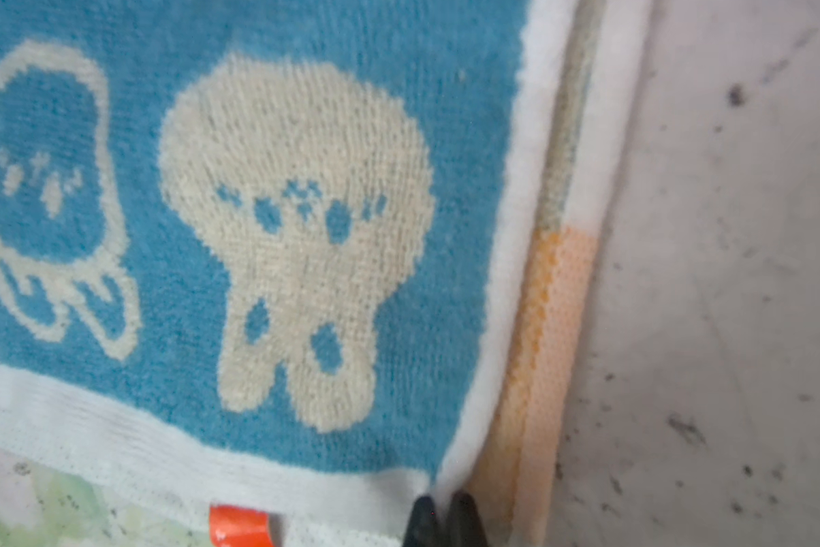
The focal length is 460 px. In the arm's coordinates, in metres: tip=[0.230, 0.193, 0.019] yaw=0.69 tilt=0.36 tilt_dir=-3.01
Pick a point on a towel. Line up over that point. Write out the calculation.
Towel: at (182, 66)
Spot straight below the gripper: (448, 499)
Error right in the image ~ -0.048 m
Error up in the image ~ 0.082 m
Image right, in the arm's axes = (cos(yaw), sin(yaw)) = (cos(0.69), sin(0.69)) = (0.771, 0.637)
Image up, in the arm's axes = (-sin(yaw), cos(yaw)) = (-0.637, 0.771)
Move = error right * image right + error up * image up = -0.048 * (0.771, 0.637) + 0.082 * (-0.637, 0.771) = (-0.089, 0.033) m
Goal = tip + move = (0.230, 0.193) + (-0.089, 0.033) = (0.141, 0.226) m
Length of the move = sqrt((-0.089)**2 + 0.033**2) = 0.095 m
Already lined up (within 0.02 m)? 0.095 >= 0.02, so no
